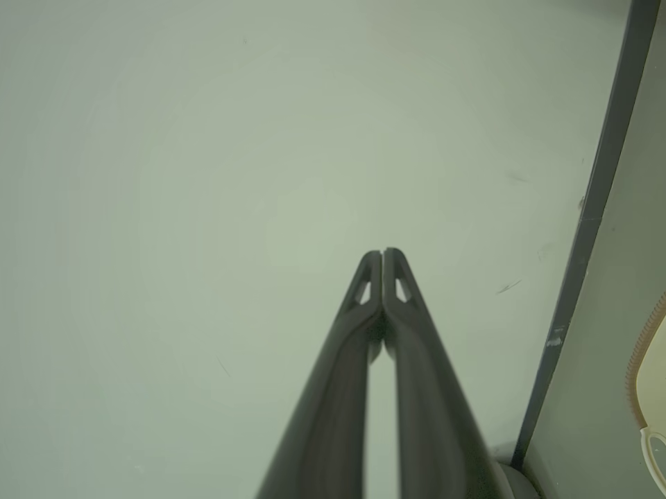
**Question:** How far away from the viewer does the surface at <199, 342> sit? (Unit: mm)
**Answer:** 756 millimeters.

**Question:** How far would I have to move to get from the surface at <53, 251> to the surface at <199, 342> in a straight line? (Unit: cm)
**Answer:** 30.7 centimeters.

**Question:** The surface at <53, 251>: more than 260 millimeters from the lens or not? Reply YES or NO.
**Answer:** YES.

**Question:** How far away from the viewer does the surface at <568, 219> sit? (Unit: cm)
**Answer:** 61.4 centimeters.

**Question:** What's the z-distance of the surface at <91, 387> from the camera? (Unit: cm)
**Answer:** 81.9 centimeters.

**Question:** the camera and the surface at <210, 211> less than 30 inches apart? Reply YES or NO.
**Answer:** YES.

